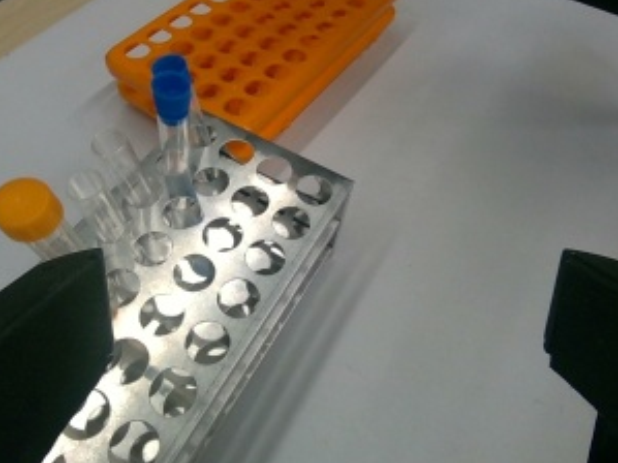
the metal rack @ (232, 265) vs the surface at (191, 29), which is further away

the surface at (191, 29)

